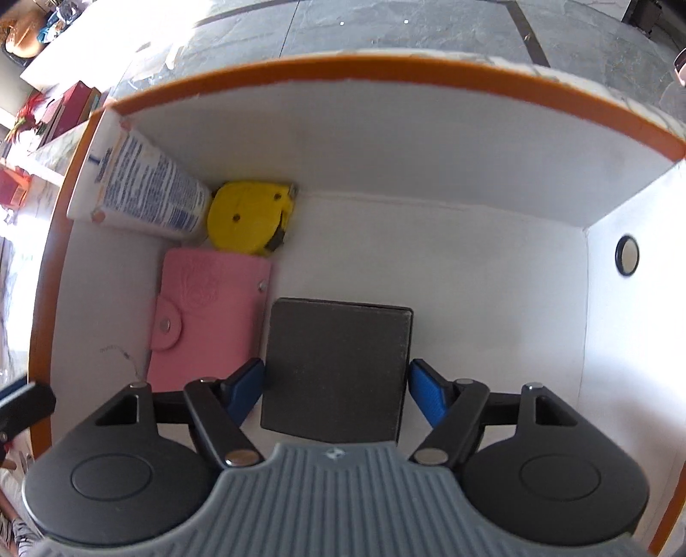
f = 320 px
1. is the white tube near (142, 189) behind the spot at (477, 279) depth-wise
no
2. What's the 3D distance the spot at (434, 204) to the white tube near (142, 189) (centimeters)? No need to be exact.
I get 17 cm.
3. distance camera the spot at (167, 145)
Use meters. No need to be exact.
It's 0.15 m away.
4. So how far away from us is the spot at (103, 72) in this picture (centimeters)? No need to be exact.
I'd estimate 104 cm.
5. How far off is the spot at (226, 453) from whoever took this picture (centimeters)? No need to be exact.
Somewhere near 6 cm.
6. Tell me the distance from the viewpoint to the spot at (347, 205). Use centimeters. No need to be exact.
The camera is 20 cm from the spot at (347, 205).
